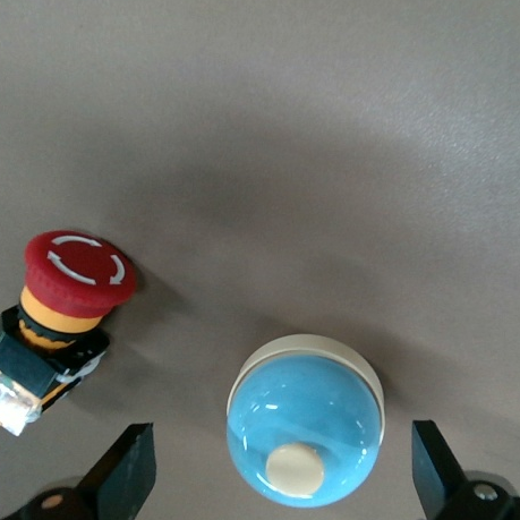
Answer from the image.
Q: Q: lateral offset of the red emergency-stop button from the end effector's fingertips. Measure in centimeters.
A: left: 6.9 cm
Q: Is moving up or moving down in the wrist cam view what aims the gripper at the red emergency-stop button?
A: up
